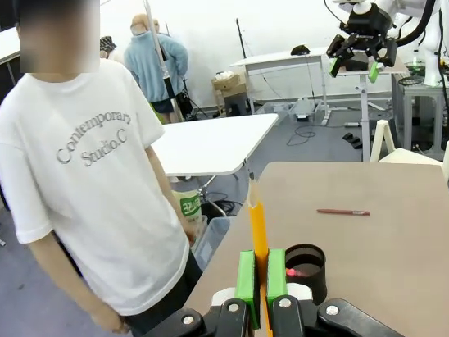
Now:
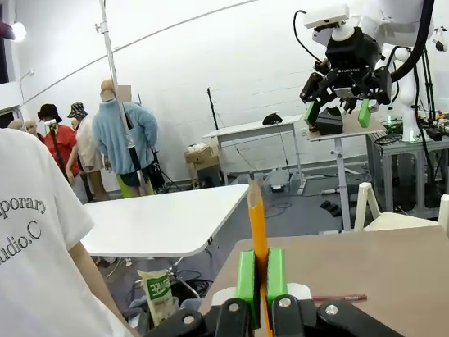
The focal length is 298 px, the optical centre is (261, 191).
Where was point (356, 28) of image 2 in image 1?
[372, 4]
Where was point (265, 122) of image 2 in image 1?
[292, 53]
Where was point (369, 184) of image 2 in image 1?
[386, 122]
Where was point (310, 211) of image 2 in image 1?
[332, 142]
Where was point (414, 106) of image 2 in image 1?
[438, 53]
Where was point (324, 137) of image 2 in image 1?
[350, 73]
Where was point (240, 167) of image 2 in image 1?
[266, 95]
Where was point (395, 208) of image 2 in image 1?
[413, 146]
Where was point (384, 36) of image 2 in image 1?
[397, 8]
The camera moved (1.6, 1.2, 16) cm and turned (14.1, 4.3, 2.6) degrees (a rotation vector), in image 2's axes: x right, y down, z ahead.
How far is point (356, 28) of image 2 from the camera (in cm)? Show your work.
In image 1: (372, 4)
Lens distortion: too large to triangulate
Depth: about 41.9 cm
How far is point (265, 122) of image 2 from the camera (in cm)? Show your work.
In image 1: (292, 53)
Lens distortion: too large to triangulate
Depth: about 334.2 cm
